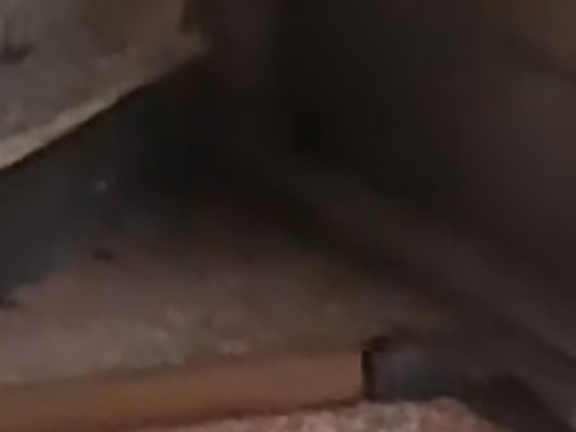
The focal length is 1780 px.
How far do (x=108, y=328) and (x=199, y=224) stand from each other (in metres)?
0.16

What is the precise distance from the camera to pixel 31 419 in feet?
3.54

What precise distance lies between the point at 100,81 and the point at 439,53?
0.23m

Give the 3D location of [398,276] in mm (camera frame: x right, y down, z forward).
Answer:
(73, 41, 1189)

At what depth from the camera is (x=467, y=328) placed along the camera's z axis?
1.06 meters

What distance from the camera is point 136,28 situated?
117.7 centimetres

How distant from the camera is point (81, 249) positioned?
1242 millimetres

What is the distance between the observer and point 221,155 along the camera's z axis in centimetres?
129.2

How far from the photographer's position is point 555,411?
1037mm

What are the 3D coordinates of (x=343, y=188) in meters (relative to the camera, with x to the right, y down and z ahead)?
(0.039, -0.020, 1.265)

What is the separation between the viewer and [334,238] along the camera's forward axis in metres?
1.26

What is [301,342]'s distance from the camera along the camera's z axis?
112.4 centimetres

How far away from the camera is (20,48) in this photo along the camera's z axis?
1114 millimetres

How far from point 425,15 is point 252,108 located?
15.8 centimetres

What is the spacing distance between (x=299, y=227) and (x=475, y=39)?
19.6 cm

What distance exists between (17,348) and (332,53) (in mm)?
300

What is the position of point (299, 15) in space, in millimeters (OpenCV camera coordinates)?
(7, -139, 1234)

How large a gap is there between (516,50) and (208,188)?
0.27 metres
